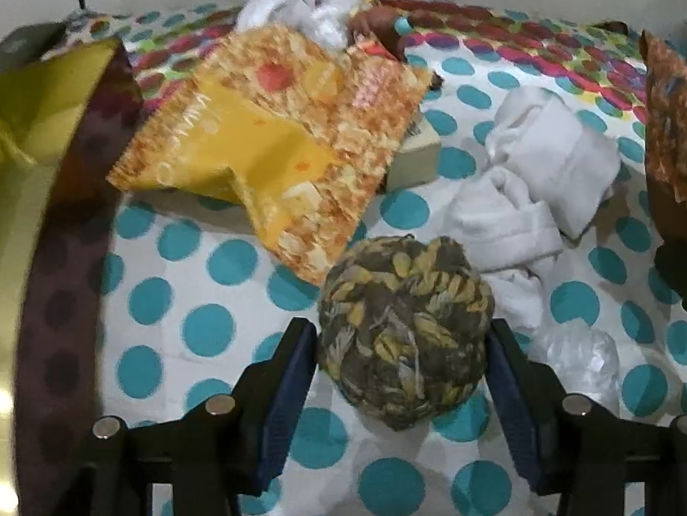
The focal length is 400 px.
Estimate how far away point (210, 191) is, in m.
0.161
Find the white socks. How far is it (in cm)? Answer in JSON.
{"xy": [534, 183], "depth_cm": 17.9}
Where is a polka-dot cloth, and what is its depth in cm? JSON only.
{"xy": [390, 487], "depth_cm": 12.4}
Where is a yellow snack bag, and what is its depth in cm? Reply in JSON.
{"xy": [272, 139], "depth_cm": 16.9}
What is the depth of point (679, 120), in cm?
11.2
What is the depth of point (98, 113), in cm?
16.7
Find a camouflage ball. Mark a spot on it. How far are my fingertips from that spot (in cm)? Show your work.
Where the fingertips would meet: pixel (396, 322), depth: about 13.1 cm
Camouflage ball: pixel (404, 333), depth: about 9.3 cm
Ahead = object depth - fingertip depth = 9.3 - 13.1 = -3.8 cm
Right of the fingertips: about 0.2 cm
Down from the fingertips: about -0.7 cm
Distance = sqrt(ahead^2 + right^2 + down^2) = sqrt((-3.8)^2 + 0.2^2 + (-0.7)^2) = 3.9 cm
